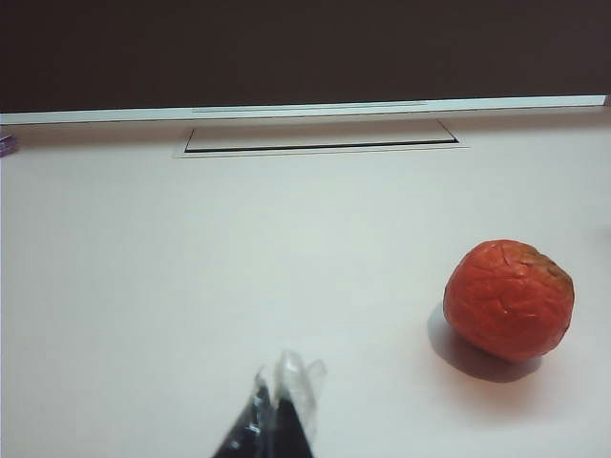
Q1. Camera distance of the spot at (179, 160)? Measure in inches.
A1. ~22.0 inches

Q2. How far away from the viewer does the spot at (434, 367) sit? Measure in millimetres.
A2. ~280 millimetres

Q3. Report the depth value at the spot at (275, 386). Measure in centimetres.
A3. ~26.9 centimetres

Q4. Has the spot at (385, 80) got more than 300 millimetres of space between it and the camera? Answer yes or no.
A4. Yes

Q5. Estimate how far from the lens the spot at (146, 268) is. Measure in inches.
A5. ~14.6 inches

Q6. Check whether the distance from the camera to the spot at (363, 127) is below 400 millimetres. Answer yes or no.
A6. No

